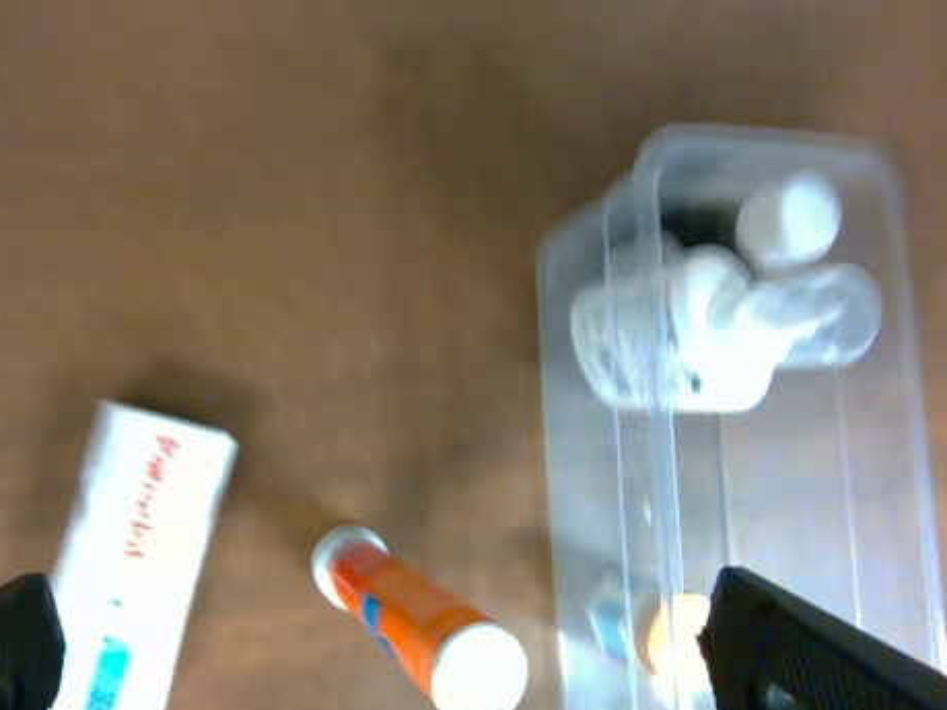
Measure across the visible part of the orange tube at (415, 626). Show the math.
Real size ≈ 2.5 cm
Edges: (390, 651), (450, 592)
Size in the image = √((450 - 390)² + (651 - 592)²) = 84 px
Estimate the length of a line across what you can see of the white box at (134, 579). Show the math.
Real size ≈ 5.2 cm
Edges: (58, 558), (193, 595)
Size in the image = √((193 - 58)² + (595 - 558)²) = 140 px
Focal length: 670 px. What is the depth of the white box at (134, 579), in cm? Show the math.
Distance = focal length × real size / size in the image = 670 × 5.2 / 140 = 24.9 cm
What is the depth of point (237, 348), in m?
0.302
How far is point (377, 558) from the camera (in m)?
0.264
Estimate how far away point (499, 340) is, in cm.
33.9
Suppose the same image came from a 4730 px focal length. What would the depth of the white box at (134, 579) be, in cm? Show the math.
Distance = focal length × real size / size in the image = 4730 × 5.2 / 140 = 175.7 cm
